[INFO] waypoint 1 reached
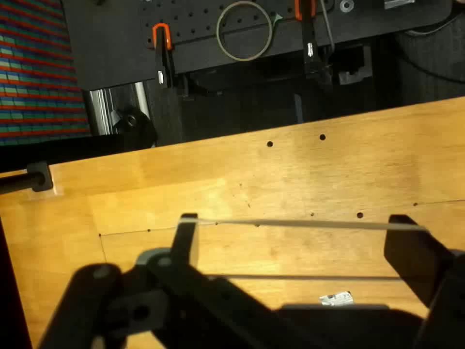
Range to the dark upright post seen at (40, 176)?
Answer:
65 centimetres.
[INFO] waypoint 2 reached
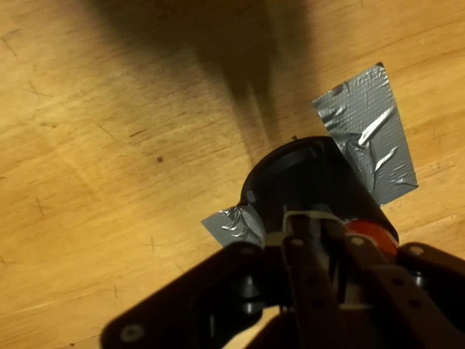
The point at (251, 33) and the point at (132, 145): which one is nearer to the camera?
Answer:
The point at (251, 33).
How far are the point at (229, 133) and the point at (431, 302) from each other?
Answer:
17 centimetres.
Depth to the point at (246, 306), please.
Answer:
12 centimetres.
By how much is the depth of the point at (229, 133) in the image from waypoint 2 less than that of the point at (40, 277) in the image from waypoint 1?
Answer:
49 centimetres.
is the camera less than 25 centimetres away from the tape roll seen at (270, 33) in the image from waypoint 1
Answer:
No.
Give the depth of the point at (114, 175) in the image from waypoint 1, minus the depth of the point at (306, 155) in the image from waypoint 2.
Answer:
39 centimetres.
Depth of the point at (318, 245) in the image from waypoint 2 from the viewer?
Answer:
16 centimetres.
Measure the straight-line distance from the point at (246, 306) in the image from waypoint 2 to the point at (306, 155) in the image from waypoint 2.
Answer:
14 centimetres.
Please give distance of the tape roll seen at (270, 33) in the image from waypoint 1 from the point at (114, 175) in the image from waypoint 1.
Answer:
36 centimetres.
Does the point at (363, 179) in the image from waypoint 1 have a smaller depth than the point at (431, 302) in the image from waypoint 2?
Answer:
No.
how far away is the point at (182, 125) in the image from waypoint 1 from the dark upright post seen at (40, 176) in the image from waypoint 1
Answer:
87 centimetres.
